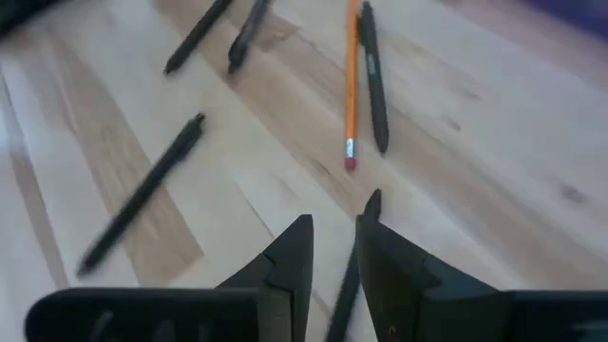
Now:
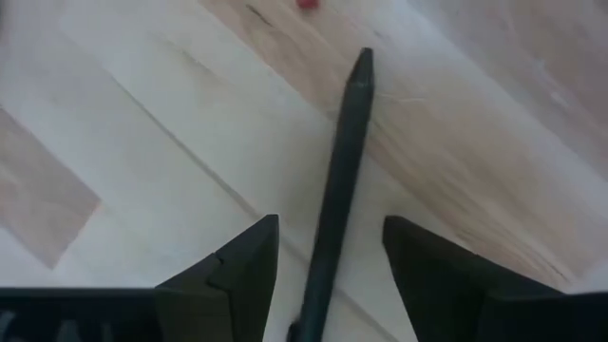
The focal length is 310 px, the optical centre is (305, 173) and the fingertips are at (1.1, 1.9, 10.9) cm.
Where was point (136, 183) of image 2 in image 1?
[231, 247]
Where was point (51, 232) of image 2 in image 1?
[161, 271]
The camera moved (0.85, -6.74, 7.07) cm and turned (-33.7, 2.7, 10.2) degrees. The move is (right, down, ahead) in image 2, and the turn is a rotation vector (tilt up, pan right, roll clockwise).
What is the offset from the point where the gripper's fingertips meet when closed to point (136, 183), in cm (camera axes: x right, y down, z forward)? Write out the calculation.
Match in image 1: (231, 247)
Lens distortion: small
With the camera's turn undone = (231, 247) rotated by (33.7, -2.7, -10.2) degrees = (211, 74)
Parallax in y = 74 - 183 = -109 px
Pixels from centre = 74 - 173 = -99 px
Depth = (focal length * move down - pixels from centre * move ahead) / parallax = (310 * (-6.74) - (-99) * 7.07) / (-109) = (-2089.4 - (-699.93)) / (-109) = -1389.47 / (-109) = 12.7 cm
Right of the camera = (x - centre x) * depth / focal length = (136 - 305) * 12.7 / 310 = -6.9 cm
Down from the camera = (y - centre y) * depth / focal length = (183 - 173) * 12.7 / 310 = 0.4 cm
Offset = (right, down, depth) - fingertips = (-6.9, 0.4, 12.7) - (1.1, 1.9, 10.9) = (-8.0, -1.5, 1.8) cm
Between the fingers? no
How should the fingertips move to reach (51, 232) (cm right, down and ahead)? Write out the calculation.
Match in image 1: (161, 271)
Lens distortion: small
With the camera's turn undone = (161, 271) rotated by (33.7, -2.7, -10.2) degrees = (151, 110)
Parallax in y = 110 - 232 = -122 px
Pixels from centre = 110 - 173 = -63 px
Depth = (focal length * move down - pixels from centre * move ahead) / parallax = (310 * (-6.74) - (-63) * 7.07) / (-122) = (-2089.4 - (-445.41)) / (-122) = -1643.99 / (-122) = 13.5 cm
Right of the camera = (x - centre x) * depth / focal length = (51 - 305) * 13.5 / 310 = -11.1 cm
Down from the camera = (y - centre y) * depth / focal length = (232 - 173) * 13.5 / 310 = 2.6 cm
Offset = (right, down, depth) - fingertips = (-11.1, 2.6, 13.5) - (1.1, 1.9, 10.9) = (-12.2, 0.7, 2.6) cm
Between the fingers? no
